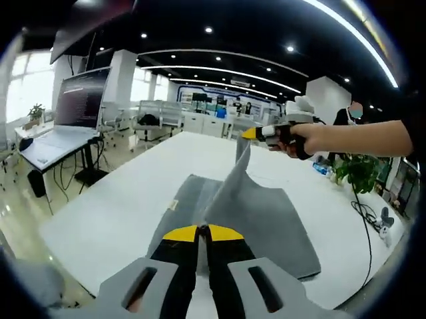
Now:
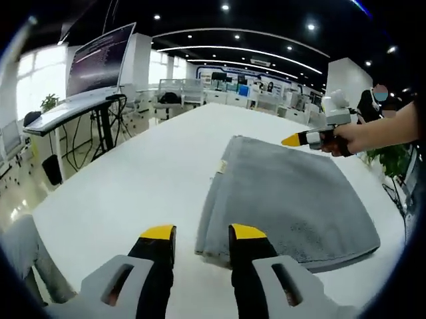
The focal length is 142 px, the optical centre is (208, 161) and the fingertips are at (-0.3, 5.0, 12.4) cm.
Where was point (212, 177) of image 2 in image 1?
[163, 213]
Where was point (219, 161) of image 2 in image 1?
[172, 200]
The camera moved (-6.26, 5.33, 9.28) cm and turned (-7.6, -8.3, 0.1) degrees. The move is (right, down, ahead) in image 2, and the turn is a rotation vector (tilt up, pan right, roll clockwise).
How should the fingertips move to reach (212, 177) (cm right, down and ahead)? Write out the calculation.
Match in image 1: (163, 213)
Lens distortion: too large to triangulate
Depth ≈ 23.6 cm
Right of the camera ≈ 0.5 cm
Down from the camera ≈ 2.5 cm
From the fingertips = (right, down, depth) - fingertips = (0.5, 2.5, 23.6) - (-0.3, 5.0, 12.4) = (0.8, -2.5, 11.2) cm
Between the fingers? no
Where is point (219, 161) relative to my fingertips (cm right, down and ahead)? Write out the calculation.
Match in image 1: (172, 200)
Lens distortion: too large to triangulate
Depth ≈ 28.1 cm
Right of the camera = (x - centre x) × depth / focal length = (219 - 208) × 28.1 / 142 = 2.2 cm
Down from the camera = (y - centre y) × depth / focal length = (161 - 161) × 28.1 / 142 = 0.0 cm
From the fingertips = (right, down, depth) - fingertips = (2.2, 0.0, 28.1) - (-0.3, 5.0, 12.4) = (2.5, -5.0, 15.7) cm
Between the fingers? no
